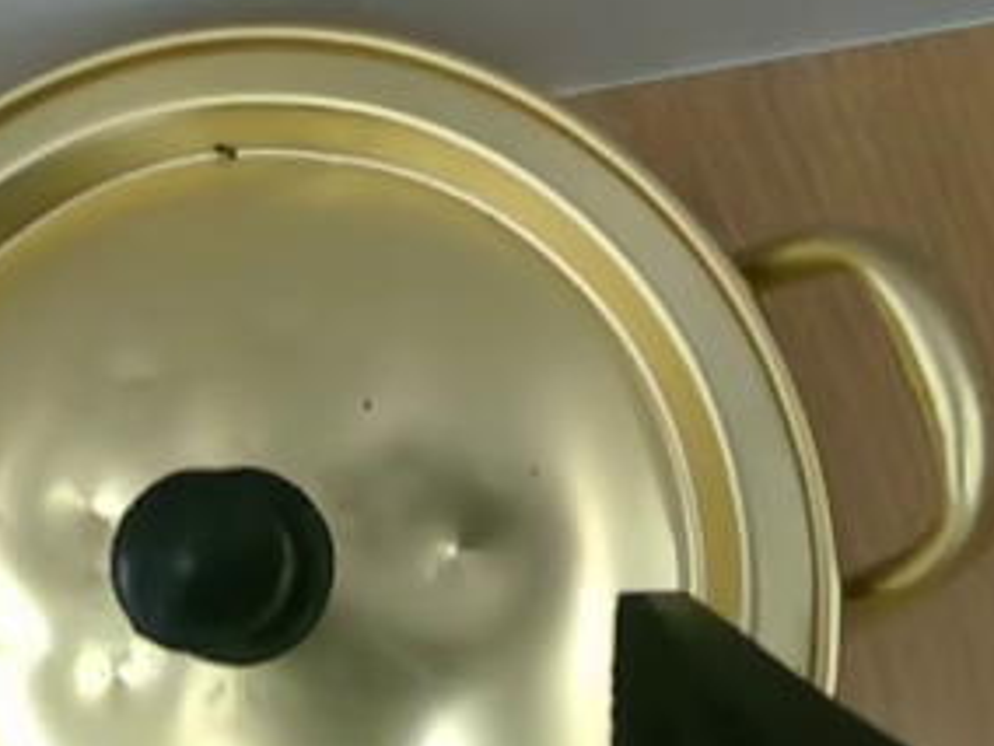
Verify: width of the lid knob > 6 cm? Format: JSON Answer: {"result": false}
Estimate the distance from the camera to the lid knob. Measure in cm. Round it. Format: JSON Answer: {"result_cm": 18}
